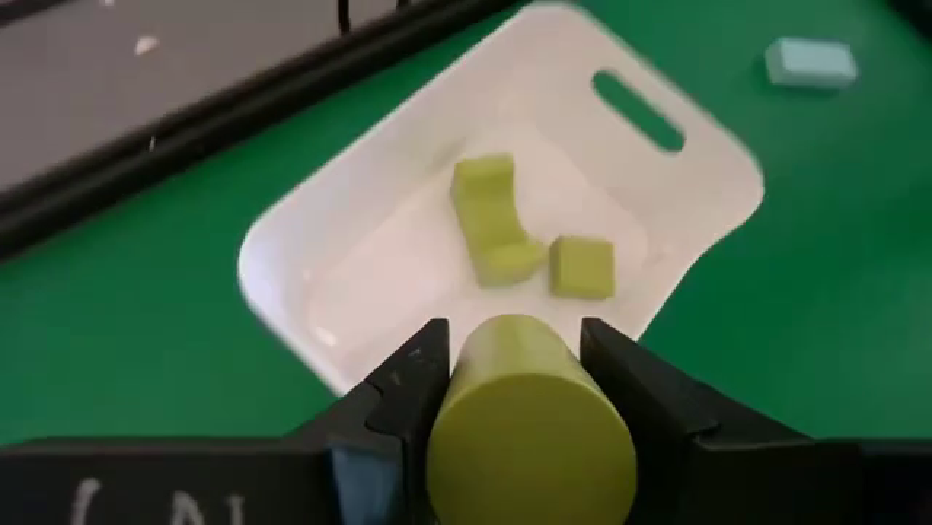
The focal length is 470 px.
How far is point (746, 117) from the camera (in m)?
0.33
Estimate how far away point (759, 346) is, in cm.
27.7
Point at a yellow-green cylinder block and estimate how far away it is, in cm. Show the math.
Pixel: (527, 429)
Endpoints: (436, 420), (624, 420)
Size in the image = 624 - 436 = 188 px
Physical size: about 2.6 cm
Distance from the camera = focal length * physical size / size in the image = 470 * 2.6 / 188 = 6.5 cm
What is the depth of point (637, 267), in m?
0.26
